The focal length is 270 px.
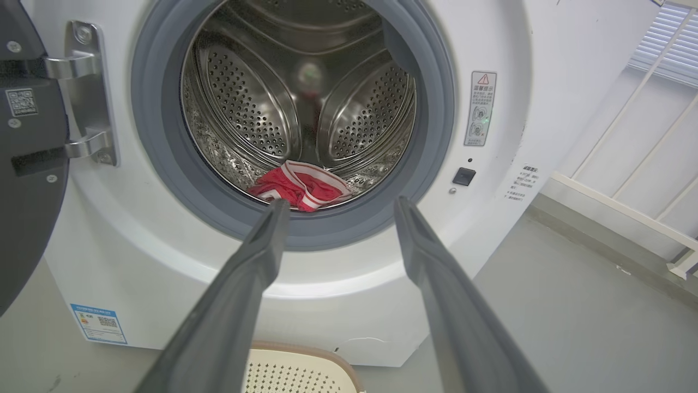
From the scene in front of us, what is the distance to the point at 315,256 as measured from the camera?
0.395 m

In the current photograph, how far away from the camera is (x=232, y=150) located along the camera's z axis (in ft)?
2.236

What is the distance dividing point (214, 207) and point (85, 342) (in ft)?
1.421

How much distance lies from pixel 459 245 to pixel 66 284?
570 millimetres

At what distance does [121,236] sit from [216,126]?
41.1 centimetres

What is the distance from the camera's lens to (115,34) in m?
0.233

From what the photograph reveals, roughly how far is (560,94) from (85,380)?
809mm

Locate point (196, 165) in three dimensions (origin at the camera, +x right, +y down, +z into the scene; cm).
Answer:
(-20.8, -3.3, 36.4)

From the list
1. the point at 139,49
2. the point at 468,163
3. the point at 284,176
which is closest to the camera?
the point at 139,49

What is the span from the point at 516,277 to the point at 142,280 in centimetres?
109.5

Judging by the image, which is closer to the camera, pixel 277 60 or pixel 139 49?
pixel 139 49

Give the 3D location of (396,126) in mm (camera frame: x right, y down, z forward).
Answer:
(128, -169, 715)

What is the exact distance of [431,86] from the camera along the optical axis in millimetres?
274

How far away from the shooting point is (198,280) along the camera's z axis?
1.233ft

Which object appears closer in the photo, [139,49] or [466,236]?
[139,49]

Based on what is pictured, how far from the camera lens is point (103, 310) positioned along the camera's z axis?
403mm

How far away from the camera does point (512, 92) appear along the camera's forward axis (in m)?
0.278

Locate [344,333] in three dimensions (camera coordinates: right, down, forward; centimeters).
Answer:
(-0.6, 25.6, 47.4)

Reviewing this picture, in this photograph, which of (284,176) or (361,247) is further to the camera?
(284,176)

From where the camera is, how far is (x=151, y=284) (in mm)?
376

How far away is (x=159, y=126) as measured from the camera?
281 millimetres

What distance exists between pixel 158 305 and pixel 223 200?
20.6 centimetres

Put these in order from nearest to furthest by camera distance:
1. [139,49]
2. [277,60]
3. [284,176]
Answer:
1. [139,49]
2. [284,176]
3. [277,60]
